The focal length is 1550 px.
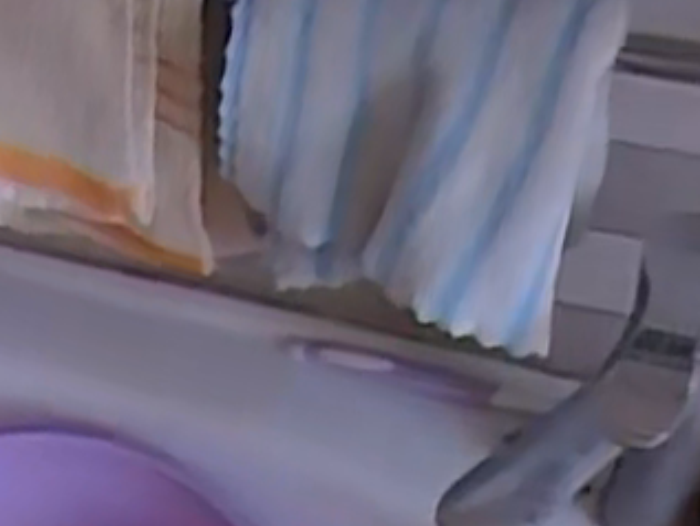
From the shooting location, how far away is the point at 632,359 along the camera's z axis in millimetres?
623

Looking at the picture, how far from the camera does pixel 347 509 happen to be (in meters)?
0.74

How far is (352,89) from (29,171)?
0.16m

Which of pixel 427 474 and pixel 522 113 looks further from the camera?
pixel 427 474

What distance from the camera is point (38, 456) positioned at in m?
0.77

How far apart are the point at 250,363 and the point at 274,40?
252 millimetres

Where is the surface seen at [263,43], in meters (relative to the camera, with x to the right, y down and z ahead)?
(-0.033, -0.082, 0.591)

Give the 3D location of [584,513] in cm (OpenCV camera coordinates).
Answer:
(10.8, 11.5, 71.5)

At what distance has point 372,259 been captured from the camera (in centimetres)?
60.0

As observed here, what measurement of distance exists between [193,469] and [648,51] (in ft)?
1.03

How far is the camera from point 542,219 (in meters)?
0.58

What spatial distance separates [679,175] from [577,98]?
0.12 meters

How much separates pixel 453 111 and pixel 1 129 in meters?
0.20

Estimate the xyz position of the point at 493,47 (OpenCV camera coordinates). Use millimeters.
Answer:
(51, -76, 568)

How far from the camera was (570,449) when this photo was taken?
23.82 inches

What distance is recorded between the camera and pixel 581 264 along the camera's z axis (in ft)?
2.42

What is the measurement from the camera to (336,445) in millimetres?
742

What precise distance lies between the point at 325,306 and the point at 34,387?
0.16 m

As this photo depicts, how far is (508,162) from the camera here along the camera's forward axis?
1.894 feet
